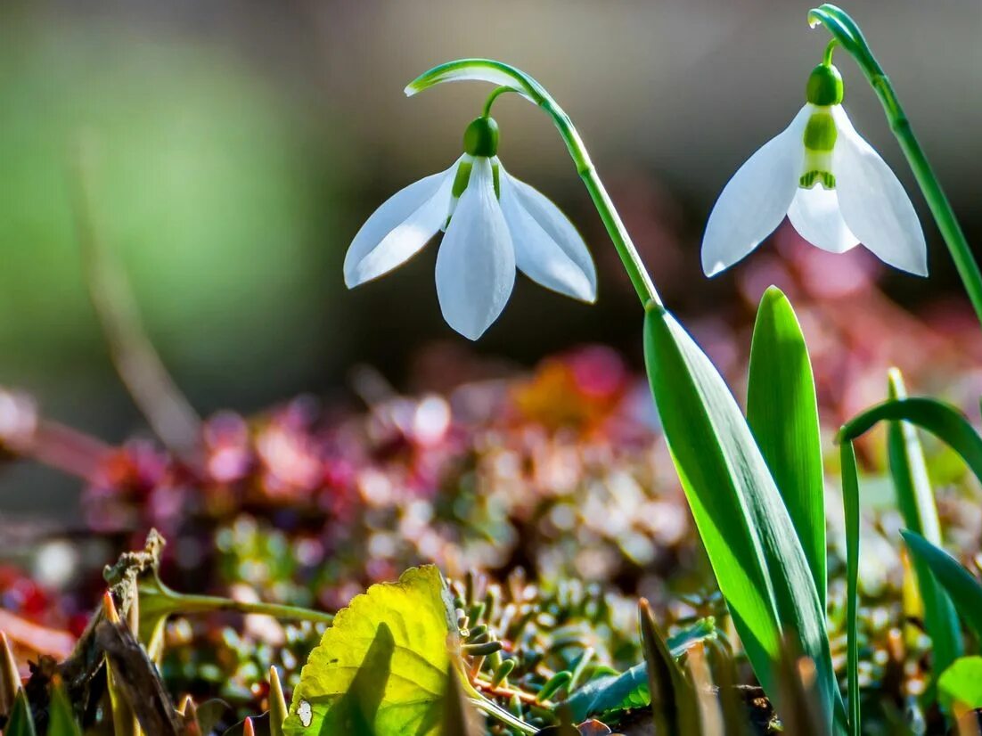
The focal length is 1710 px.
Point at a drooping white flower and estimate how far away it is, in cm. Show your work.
Location: (476, 238)
Endpoints: (365, 224), (588, 253)
Apparent size = sqrt((588 - 365)^2 + (253 - 224)^2) = 225 px
True size ≈ 3.0 cm
Distance from the camera = focal length * true size / apparent size = 1710 * 3.0 / 225 = 22.8 cm
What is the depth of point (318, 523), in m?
0.376
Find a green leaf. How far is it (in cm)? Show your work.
Location: (790, 425)
Endpoints: (766, 291), (824, 605)
Apparent size = sqrt((824 - 766)^2 + (605 - 291)^2) = 319 px
True size ≈ 4.3 cm
Distance from the camera = focal length * true size / apparent size = 1710 * 4.3 / 319 = 23.1 cm
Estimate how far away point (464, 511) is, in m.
0.387
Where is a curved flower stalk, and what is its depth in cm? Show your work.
Location: (570, 142)
Endpoints: (468, 58), (657, 302)
Apparent size = sqrt((657 - 468)^2 + (302 - 58)^2) = 309 px
True size ≈ 4.0 cm
Distance from the camera = focal length * true size / apparent size = 1710 * 4.0 / 309 = 22.1 cm
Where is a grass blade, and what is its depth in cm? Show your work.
Location: (925, 528)
Endpoints: (891, 371), (944, 708)
Apparent size = sqrt((944 - 891)^2 + (708 - 371)^2) = 341 px
True size ≈ 5.2 cm
Distance from the camera = focal length * true size / apparent size = 1710 * 5.2 / 341 = 26.1 cm
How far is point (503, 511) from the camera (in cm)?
38.3
